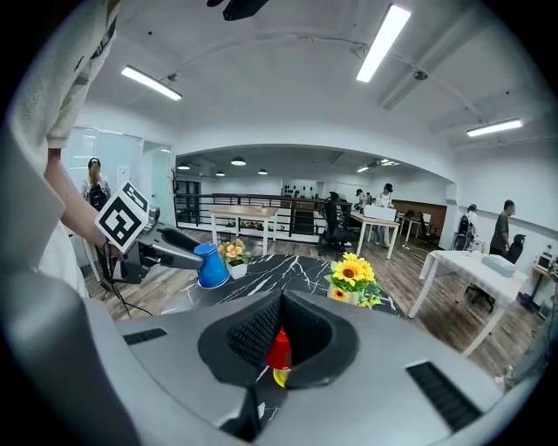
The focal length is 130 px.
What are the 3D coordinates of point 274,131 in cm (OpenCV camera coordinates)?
(-18.8, -213.6, 254.6)

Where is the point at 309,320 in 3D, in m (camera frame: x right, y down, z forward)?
(0.017, 0.061, 0.073)

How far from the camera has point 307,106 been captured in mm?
2300

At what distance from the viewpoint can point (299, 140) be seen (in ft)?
8.39

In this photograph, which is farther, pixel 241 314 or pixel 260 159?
pixel 260 159

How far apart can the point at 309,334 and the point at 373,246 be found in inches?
150.33

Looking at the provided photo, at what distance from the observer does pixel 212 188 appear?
17.042 feet

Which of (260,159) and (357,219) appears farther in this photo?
(260,159)

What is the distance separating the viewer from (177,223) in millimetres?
3181

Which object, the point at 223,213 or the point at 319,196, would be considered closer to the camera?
the point at 223,213

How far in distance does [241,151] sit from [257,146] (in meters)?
2.19

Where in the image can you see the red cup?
(279, 348)

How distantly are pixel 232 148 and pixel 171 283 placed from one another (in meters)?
3.12

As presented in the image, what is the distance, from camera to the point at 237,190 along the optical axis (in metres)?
5.12

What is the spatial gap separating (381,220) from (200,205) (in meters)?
4.93

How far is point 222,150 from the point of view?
2923 millimetres

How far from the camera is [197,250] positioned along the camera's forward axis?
0.755 feet

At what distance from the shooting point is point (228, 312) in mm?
65
